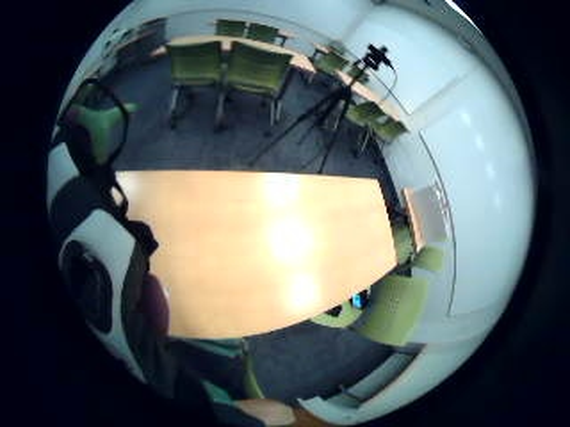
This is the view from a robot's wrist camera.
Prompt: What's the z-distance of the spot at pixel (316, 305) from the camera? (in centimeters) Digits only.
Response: 34.4

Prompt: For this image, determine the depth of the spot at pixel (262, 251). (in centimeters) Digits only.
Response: 33.4

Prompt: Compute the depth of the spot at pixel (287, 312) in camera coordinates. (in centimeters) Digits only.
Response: 30.9

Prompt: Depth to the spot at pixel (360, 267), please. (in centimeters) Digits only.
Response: 44.6

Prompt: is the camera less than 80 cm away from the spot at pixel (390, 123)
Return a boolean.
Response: false

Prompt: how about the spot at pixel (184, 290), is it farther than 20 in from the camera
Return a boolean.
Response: false

